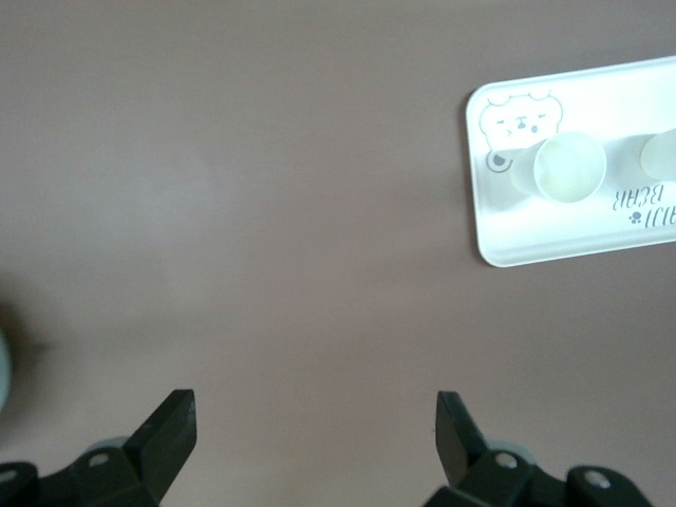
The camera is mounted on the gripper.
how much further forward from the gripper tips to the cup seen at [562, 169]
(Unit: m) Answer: 0.315m.
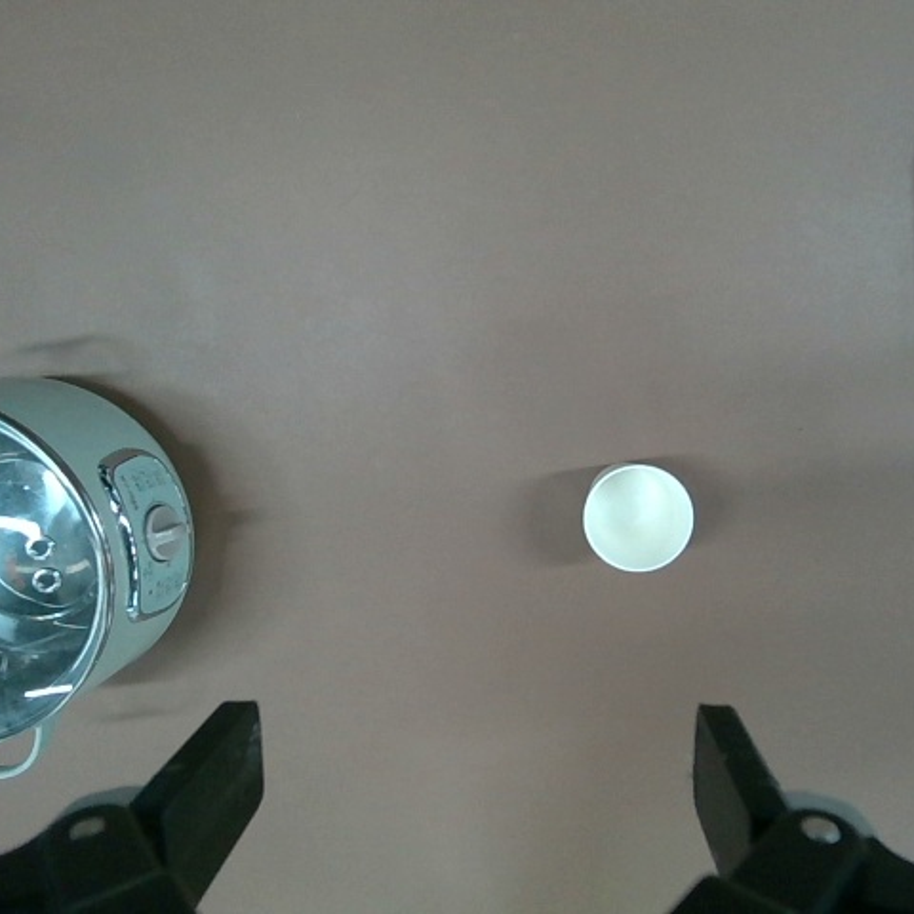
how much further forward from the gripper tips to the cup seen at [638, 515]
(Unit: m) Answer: 0.393m.
